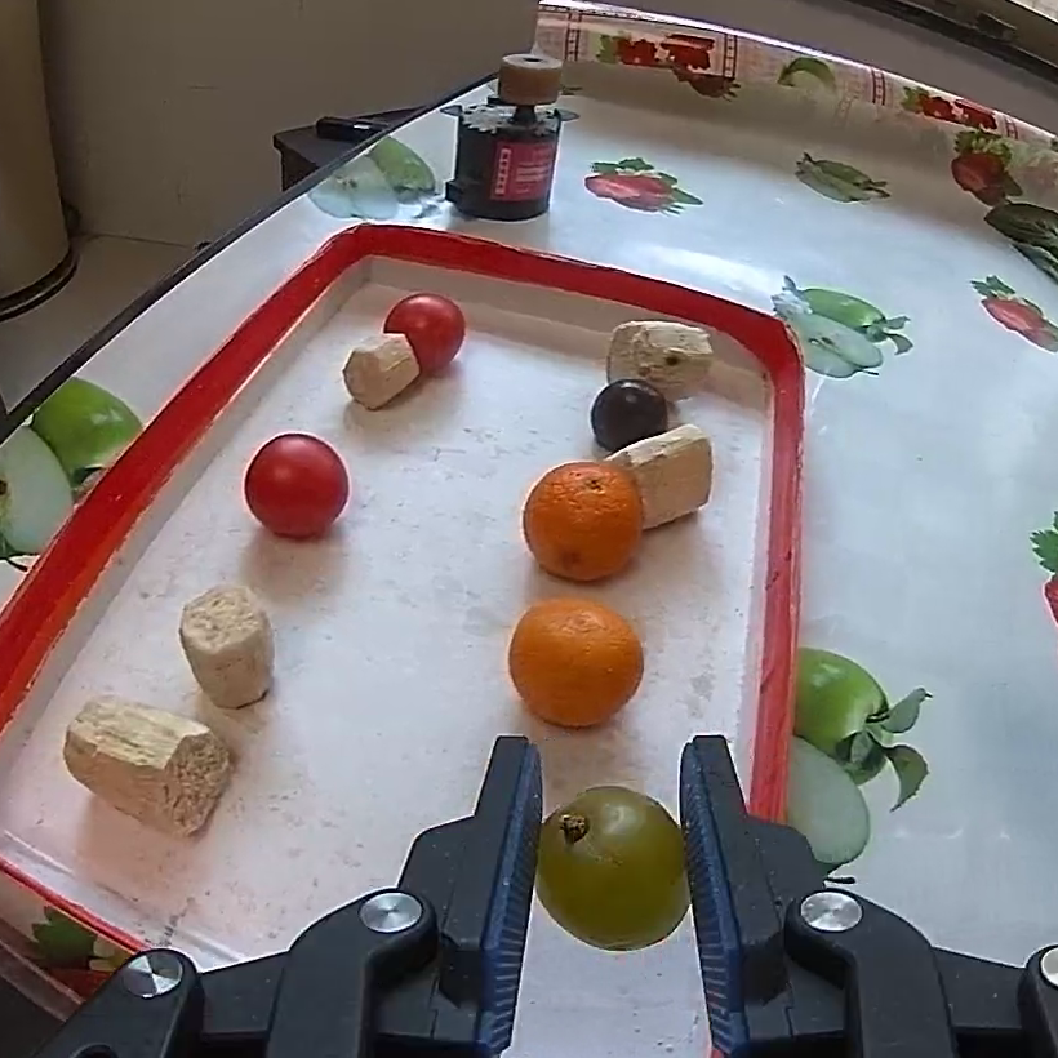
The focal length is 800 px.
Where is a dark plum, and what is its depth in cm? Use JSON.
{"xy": [628, 412], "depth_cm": 28.0}
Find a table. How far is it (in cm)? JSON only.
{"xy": [1009, 510], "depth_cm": 31.9}
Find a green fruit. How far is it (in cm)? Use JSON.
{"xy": [610, 866], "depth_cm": 11.1}
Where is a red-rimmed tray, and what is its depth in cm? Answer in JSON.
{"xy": [786, 534], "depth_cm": 24.7}
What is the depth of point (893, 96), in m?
0.537
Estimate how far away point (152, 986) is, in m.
0.060
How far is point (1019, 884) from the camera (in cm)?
20.3
